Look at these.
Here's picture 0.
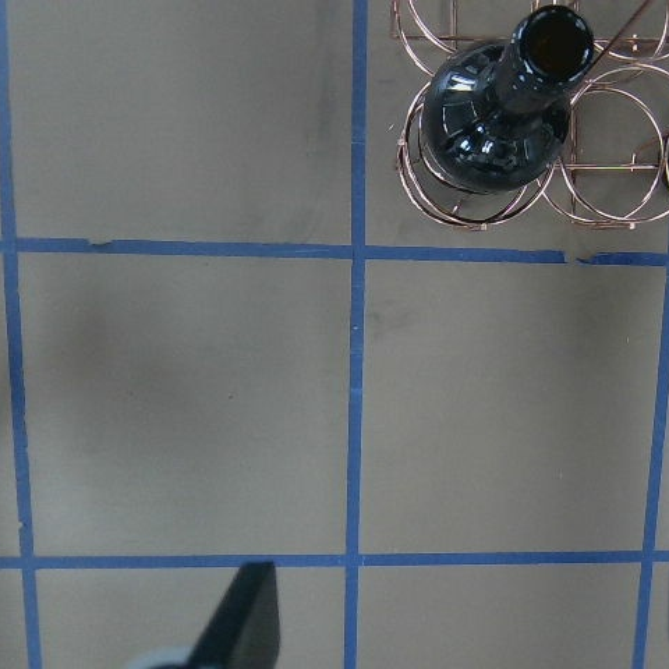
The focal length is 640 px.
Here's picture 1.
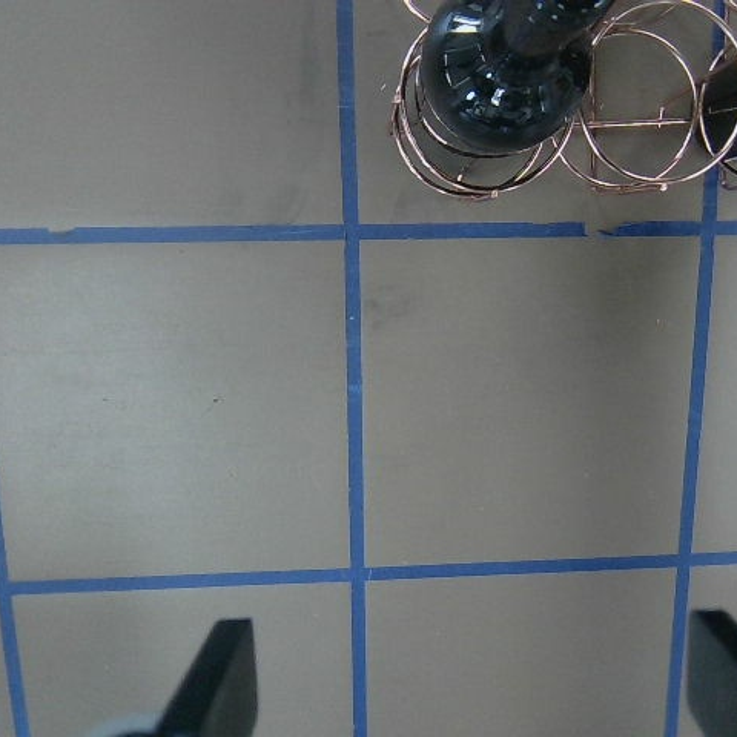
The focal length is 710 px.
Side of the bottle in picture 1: right.
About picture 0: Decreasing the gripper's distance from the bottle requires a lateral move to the right.
